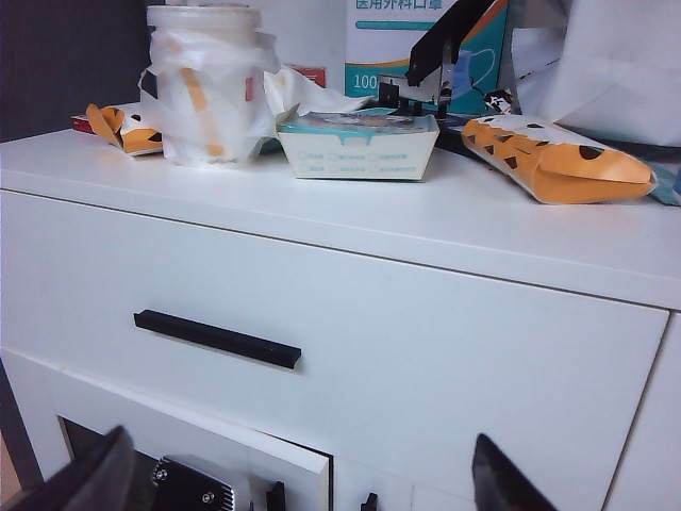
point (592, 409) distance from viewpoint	11.8 in
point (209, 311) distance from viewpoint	15.3 in
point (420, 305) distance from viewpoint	12.4 in
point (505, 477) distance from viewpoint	3.3 in
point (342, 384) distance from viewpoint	14.4 in
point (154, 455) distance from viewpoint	19.4 in
